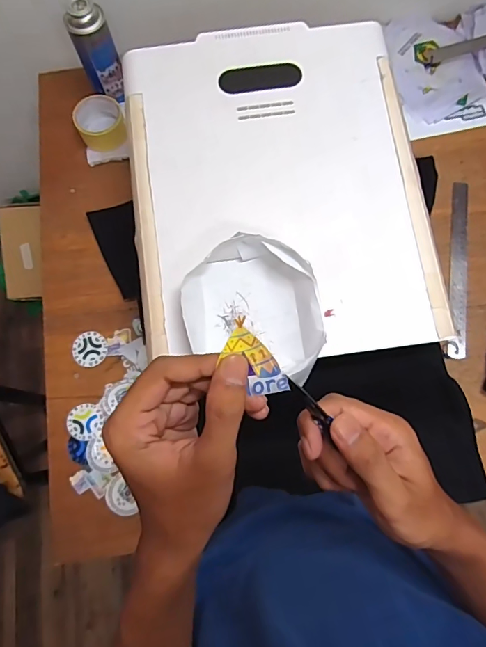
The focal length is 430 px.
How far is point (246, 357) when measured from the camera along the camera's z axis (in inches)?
9.63

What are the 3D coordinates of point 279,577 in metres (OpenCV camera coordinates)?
(0.031, 0.219, 0.367)

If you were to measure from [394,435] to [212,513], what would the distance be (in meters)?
0.124

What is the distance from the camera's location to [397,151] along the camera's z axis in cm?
60.2

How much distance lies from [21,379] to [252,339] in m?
1.435

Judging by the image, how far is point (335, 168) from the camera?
61.0 centimetres

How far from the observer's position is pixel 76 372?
704 mm

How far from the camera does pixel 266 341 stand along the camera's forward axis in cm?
54.6

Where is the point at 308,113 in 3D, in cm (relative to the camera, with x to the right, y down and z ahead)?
(9.6, -30.5, 61.9)

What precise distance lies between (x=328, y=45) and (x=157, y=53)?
0.258 metres

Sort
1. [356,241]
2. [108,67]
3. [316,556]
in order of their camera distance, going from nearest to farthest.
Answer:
1. [316,556]
2. [356,241]
3. [108,67]

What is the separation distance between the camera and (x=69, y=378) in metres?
0.702

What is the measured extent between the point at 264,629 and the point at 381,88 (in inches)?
26.48

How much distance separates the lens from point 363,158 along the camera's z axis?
0.607 meters

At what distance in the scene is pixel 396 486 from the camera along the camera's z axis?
25.9cm

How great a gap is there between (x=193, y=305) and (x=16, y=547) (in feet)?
4.301

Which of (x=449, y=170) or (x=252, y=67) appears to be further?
(x=449, y=170)

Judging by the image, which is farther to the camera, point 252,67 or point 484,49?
point 484,49

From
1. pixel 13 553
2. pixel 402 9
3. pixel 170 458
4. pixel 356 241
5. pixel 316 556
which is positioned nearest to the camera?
pixel 170 458

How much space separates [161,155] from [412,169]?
356 millimetres

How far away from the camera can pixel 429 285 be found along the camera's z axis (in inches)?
22.17

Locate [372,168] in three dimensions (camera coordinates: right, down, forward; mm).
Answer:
(184, -220, 603)

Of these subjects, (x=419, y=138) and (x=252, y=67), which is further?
(x=419, y=138)
